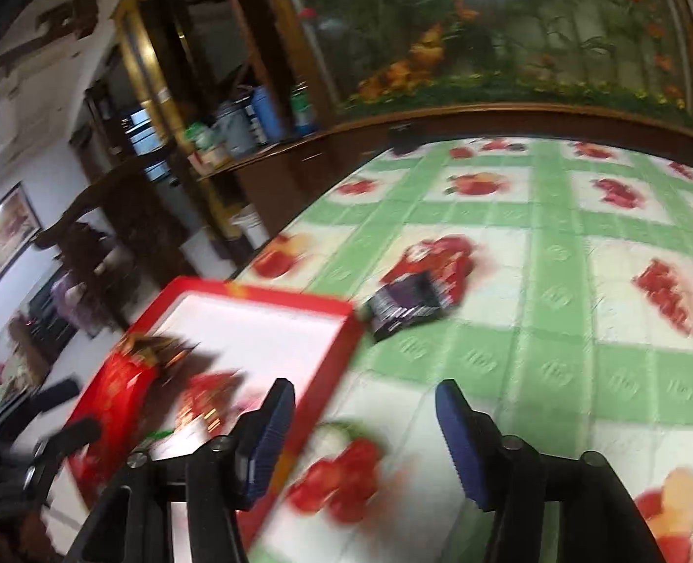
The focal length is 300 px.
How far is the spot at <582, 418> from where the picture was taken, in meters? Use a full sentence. The camera sees the spot at <582, 418> at a depth of 0.118 meters.
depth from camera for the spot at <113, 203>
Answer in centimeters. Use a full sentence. Relative to the camera, the spot at <113, 203> sits at a depth of 51.8 centimeters.
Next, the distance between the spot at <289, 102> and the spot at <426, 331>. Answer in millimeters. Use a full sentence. The spot at <289, 102> and the spot at <426, 331> are 1583 millimeters apart.
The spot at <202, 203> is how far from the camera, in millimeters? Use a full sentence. The camera is separated from the spot at <202, 203> by 732 millimeters.
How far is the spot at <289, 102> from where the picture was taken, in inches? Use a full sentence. From where the picture was taken, the spot at <289, 102> is about 54.6 inches away.
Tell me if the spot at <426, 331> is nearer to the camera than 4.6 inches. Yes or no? No.
